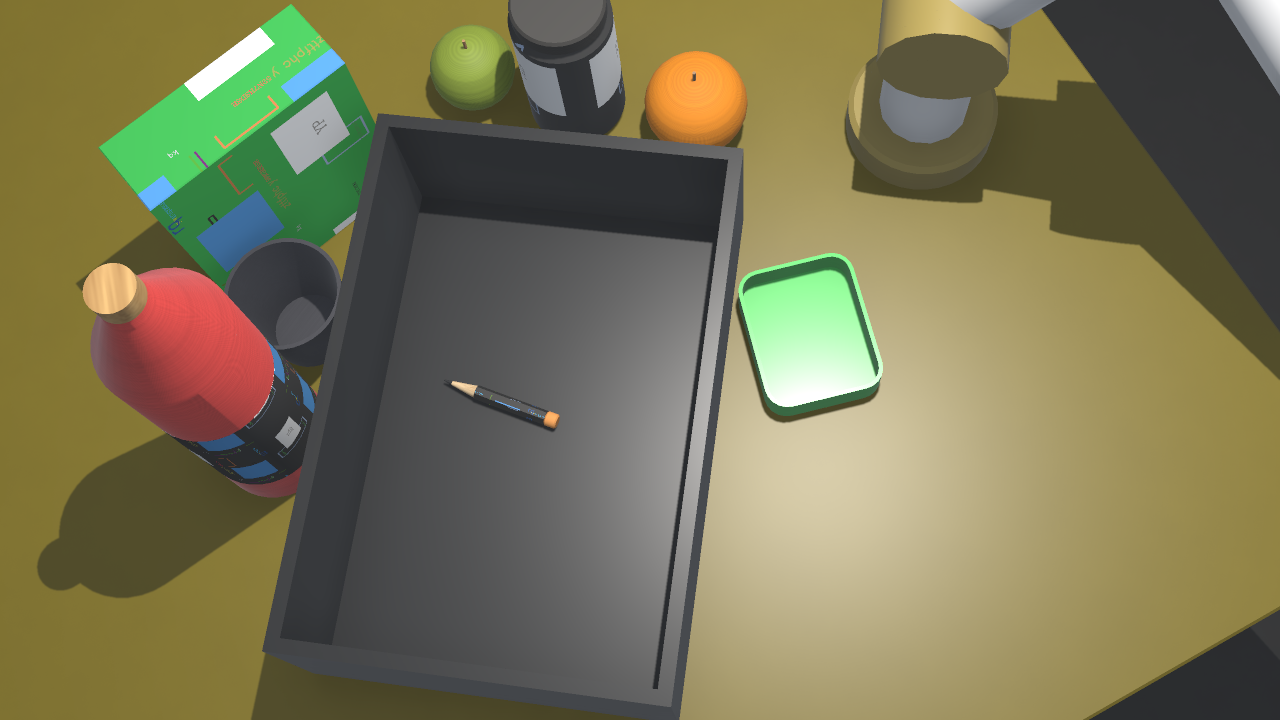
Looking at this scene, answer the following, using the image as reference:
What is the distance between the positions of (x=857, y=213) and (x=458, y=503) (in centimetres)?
37.2

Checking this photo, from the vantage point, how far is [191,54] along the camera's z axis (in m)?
1.214

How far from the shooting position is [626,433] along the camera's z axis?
108.5 centimetres

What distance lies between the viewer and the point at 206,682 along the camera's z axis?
1.050 metres

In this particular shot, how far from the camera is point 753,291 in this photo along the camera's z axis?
3.655 ft

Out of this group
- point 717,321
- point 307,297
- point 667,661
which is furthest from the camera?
point 307,297

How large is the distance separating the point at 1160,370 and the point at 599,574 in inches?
17.02

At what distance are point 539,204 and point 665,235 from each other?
100 mm

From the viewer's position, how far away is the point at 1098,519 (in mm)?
1046

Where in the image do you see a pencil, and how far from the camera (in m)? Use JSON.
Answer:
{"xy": [508, 404], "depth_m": 1.087}

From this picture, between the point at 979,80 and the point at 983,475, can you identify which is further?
the point at 983,475

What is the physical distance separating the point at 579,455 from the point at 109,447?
354mm

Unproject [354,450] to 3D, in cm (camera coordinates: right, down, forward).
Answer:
(-20.2, 6.4, 105.2)

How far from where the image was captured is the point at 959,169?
1.111m

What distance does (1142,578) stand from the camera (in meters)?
1.031

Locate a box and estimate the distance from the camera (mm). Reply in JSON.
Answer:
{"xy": [252, 147], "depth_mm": 991}

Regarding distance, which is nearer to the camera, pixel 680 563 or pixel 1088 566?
pixel 680 563

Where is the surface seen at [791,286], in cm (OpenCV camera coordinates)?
(11.4, -5.5, 111.3)

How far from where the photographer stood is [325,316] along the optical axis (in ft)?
3.704
